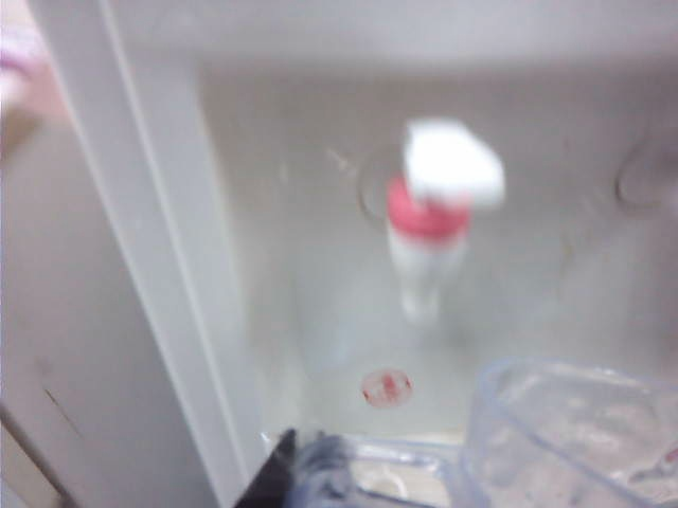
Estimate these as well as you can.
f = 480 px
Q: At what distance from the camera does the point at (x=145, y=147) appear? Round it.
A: About 13 centimetres from the camera.
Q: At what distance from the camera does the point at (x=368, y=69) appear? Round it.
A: About 12 centimetres from the camera.
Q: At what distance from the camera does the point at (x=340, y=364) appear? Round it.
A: About 23 centimetres from the camera.
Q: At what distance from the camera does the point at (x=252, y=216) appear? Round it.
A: About 15 centimetres from the camera.
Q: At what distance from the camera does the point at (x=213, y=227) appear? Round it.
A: About 15 centimetres from the camera.
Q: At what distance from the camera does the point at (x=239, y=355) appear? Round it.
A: About 18 centimetres from the camera.
